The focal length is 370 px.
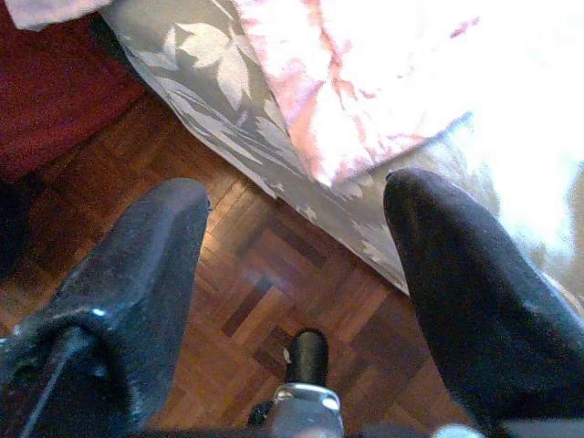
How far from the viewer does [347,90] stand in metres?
0.25

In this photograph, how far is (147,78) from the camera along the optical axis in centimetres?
38.6

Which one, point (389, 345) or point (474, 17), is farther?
point (389, 345)

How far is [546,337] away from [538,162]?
0.827ft

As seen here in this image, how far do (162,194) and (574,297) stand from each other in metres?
0.31

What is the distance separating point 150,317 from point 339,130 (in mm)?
218

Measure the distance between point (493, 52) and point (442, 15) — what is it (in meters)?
0.04

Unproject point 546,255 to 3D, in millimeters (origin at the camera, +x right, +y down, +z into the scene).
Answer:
(188, 29, 265)

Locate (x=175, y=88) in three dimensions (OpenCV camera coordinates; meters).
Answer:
(-0.113, -0.127, 0.362)

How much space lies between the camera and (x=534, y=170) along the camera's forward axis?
257 millimetres

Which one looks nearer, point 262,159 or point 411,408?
point 262,159

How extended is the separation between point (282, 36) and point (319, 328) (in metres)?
0.54

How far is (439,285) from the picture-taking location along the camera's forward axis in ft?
0.24

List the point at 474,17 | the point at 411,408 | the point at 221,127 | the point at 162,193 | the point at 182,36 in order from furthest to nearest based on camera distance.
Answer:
the point at 411,408 → the point at 221,127 → the point at 182,36 → the point at 474,17 → the point at 162,193

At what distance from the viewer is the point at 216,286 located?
0.68 m

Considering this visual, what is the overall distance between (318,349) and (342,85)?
1.687 ft

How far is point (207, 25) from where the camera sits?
0.27m

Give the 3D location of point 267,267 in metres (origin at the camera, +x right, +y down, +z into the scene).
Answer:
(-0.041, 0.095, 0.678)

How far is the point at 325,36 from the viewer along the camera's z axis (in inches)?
9.69

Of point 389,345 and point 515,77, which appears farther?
point 389,345

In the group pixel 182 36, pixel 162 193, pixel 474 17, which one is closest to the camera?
pixel 162 193

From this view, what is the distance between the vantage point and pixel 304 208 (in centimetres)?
43.7

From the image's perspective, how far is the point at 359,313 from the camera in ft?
2.19
